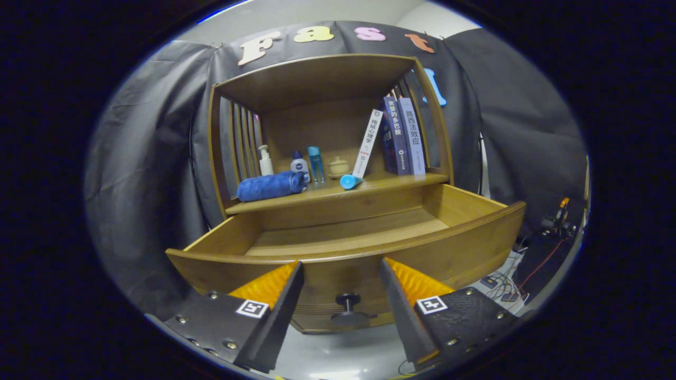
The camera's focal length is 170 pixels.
When the point at (199, 169) and the point at (425, 294) are compared by camera distance, the farther is the point at (199, 169).
Between the point at (403, 221) and the point at (199, 169), the distance is 33.4 inches.
The camera sees the point at (220, 92) at a depth of 11.6 inches.
